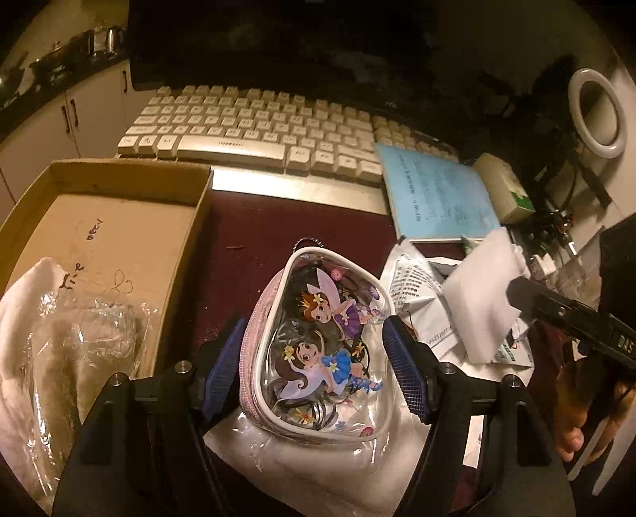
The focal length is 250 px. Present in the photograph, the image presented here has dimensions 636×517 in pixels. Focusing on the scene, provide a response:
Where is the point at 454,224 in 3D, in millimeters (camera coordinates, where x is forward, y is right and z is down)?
(231, 149, -39)

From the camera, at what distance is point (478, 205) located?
0.25 meters

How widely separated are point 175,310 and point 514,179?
0.42m

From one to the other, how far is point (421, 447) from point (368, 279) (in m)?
0.12

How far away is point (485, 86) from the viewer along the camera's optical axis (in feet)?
0.69

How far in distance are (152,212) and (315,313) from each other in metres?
0.15

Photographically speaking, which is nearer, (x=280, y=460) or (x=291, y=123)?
(x=280, y=460)

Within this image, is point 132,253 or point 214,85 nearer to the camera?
point 132,253

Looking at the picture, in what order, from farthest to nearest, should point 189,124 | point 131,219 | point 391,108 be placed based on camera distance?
point 391,108 → point 189,124 → point 131,219

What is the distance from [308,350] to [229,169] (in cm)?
17.8

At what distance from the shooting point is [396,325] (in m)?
0.10

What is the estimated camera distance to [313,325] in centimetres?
10.8

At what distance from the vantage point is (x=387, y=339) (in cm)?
10.5

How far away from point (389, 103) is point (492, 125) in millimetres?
176

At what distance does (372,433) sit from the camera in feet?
0.30

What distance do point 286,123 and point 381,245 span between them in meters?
0.16

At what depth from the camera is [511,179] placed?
0.26m

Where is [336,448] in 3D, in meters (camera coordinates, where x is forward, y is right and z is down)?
(0.101, 0.011, 0.099)

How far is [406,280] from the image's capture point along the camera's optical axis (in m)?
0.15

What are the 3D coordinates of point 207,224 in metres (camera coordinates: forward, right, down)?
(0.172, -0.082, -0.027)

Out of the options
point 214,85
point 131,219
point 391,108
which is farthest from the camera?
point 391,108

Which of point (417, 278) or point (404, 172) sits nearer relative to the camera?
point (417, 278)

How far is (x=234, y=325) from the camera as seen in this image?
0.10m
